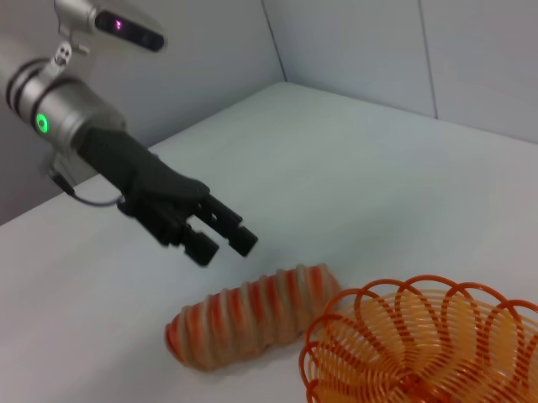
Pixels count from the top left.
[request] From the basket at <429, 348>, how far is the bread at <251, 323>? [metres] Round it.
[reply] about 0.13 metres
